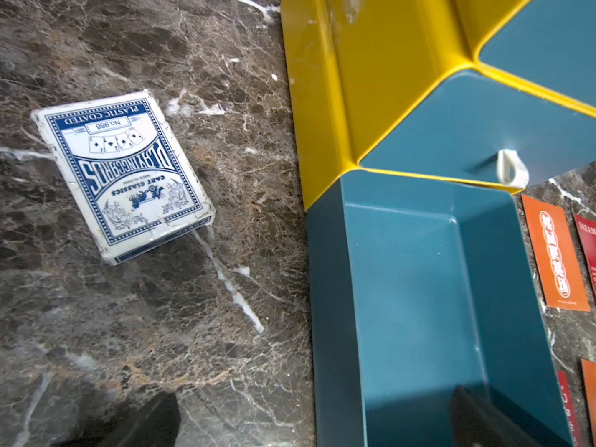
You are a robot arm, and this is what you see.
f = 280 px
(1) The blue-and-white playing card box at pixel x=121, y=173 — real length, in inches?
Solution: 3.7 inches
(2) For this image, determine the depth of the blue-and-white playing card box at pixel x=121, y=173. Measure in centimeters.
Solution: 16.9 centimeters
